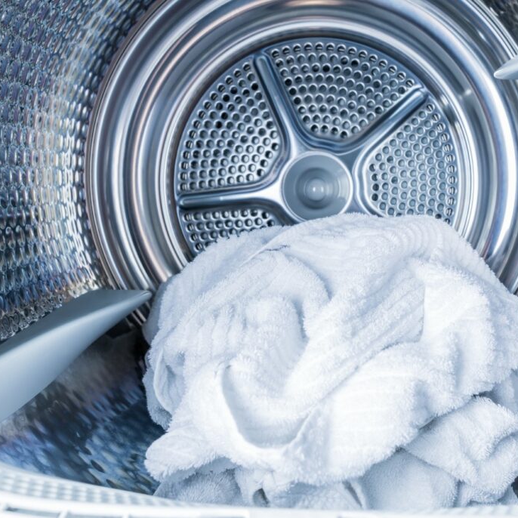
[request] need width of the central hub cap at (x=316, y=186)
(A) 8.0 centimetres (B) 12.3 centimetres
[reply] A
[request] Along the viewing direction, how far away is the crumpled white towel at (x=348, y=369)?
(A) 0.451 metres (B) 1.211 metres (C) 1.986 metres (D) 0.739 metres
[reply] D
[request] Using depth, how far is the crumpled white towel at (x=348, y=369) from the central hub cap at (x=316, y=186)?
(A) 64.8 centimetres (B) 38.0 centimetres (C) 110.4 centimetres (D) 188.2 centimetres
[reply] B
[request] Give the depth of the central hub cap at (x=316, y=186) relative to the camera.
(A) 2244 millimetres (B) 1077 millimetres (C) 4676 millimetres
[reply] B
